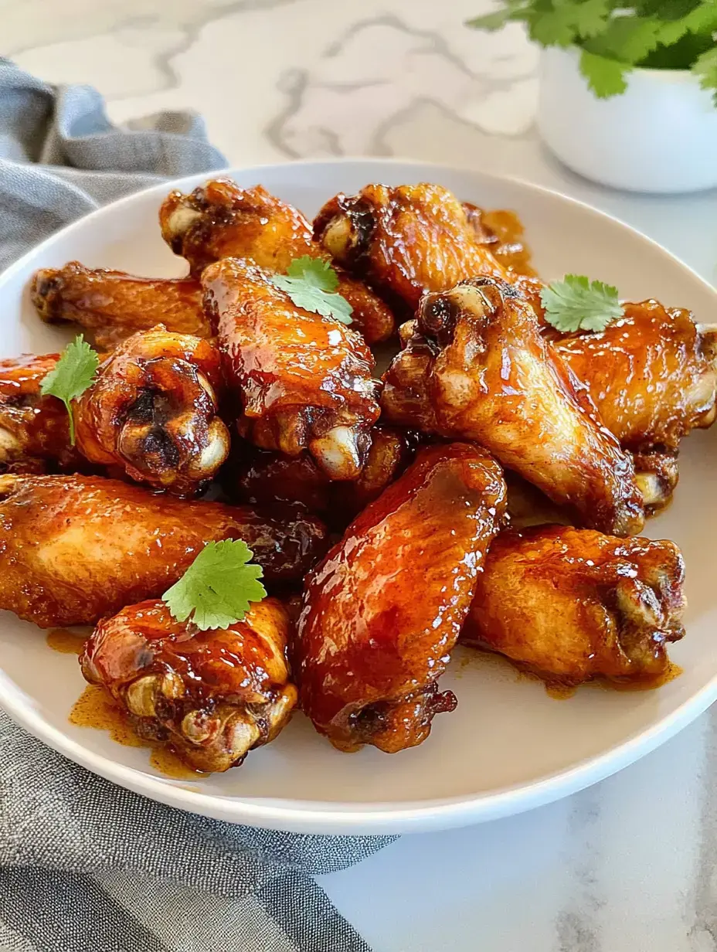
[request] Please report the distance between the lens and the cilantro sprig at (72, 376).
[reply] 0.423 m.
